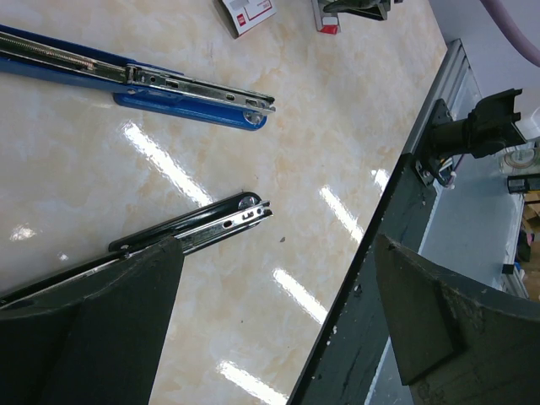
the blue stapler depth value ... 248 millimeters.
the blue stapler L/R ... Left.
